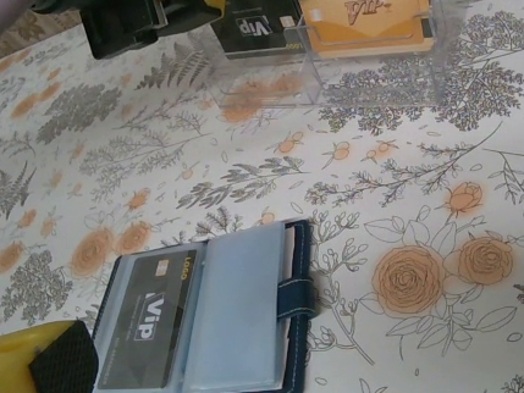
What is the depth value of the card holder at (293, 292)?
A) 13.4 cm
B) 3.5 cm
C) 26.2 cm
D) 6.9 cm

C

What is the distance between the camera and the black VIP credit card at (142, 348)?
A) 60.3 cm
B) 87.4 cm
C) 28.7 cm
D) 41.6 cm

C

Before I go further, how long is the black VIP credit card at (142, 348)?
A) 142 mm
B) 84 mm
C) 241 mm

B

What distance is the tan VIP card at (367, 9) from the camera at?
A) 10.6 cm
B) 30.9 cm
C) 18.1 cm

B

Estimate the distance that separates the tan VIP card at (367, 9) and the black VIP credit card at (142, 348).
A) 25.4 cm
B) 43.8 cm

A

